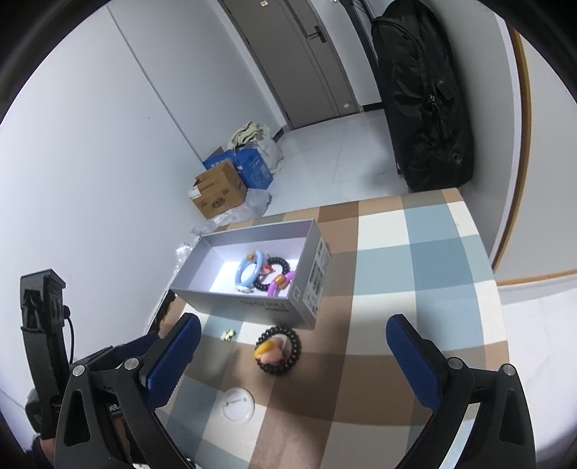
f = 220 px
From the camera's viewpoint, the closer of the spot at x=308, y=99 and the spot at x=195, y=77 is the spot at x=195, y=77.
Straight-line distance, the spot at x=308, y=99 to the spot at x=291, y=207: 1.624 metres.
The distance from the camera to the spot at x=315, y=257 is 0.220 metres.
